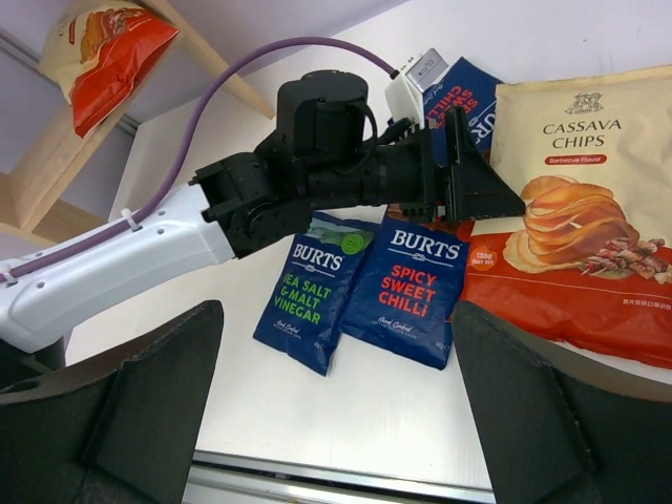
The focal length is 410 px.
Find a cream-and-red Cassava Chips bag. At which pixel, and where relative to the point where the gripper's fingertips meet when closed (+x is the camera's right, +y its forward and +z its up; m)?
(588,210), offset (0.226, 0.218, 0.061)

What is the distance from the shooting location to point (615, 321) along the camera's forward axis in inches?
13.30

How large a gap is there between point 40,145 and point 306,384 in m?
0.606

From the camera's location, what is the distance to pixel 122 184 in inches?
37.38

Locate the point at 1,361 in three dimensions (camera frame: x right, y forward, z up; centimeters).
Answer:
(-24.2, 29.1, -7.5)

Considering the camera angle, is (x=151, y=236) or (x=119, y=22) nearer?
(x=151, y=236)

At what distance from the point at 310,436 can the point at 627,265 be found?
36.8 centimetres

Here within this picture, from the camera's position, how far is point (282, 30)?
30.04 inches

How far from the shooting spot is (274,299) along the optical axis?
0.552 m

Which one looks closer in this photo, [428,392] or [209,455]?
[428,392]

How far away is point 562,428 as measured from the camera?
7.6 cm

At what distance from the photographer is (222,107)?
0.849 metres

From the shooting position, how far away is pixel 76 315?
12.48 inches

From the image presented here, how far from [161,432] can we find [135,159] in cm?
100.6

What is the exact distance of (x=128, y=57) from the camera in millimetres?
538

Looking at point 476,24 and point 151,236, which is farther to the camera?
point 476,24

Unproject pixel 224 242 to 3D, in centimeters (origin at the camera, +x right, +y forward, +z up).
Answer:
(-9.4, 33.3, 1.2)

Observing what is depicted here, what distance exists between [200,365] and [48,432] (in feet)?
0.213
